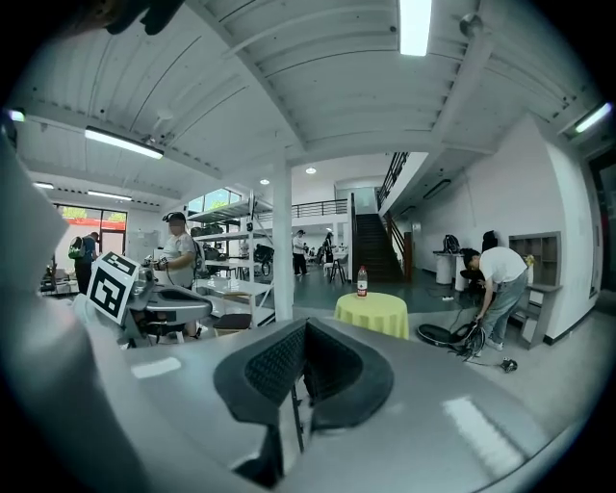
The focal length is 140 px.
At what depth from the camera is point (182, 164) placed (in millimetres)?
1823

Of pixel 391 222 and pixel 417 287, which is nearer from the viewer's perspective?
pixel 417 287

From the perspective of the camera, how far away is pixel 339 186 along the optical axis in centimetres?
777.3

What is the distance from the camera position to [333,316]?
1977 mm

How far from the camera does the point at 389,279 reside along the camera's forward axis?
11.548 ft

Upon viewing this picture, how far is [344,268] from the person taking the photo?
4289 mm

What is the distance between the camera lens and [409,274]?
3.233m

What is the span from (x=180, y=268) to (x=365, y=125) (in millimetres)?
2890

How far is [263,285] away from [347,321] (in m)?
1.618

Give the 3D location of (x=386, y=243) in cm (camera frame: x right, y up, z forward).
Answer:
(278.0, 6.8, 479.1)

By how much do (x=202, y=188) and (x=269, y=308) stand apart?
3.072 m

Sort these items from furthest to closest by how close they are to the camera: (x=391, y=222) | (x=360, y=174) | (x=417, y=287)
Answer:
(x=360, y=174)
(x=391, y=222)
(x=417, y=287)

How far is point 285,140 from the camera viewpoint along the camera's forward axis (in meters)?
1.945

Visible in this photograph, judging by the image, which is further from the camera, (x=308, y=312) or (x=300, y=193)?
(x=300, y=193)

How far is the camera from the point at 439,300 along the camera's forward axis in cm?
187.4

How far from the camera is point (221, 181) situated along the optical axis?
263.9cm

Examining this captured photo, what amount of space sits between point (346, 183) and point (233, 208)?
7.179 metres

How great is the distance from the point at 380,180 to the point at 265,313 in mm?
8281

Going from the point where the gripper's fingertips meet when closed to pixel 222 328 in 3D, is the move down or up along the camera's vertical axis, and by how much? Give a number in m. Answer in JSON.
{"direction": "down", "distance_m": 0.794}

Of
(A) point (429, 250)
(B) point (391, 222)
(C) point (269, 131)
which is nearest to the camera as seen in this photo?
(C) point (269, 131)

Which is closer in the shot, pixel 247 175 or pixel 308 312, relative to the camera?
pixel 308 312

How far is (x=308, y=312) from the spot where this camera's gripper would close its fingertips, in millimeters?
2259

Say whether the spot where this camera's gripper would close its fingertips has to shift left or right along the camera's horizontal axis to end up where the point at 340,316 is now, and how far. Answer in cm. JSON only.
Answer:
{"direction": "right", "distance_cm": 27.2}

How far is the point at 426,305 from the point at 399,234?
2619 millimetres

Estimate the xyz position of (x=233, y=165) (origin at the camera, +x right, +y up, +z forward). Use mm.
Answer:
(-1460, 1562, 2444)

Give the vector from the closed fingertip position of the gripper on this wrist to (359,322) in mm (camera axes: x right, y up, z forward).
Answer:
(379, -507, 843)

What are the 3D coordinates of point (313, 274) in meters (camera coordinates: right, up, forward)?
(0.174, -1.016, 4.857)
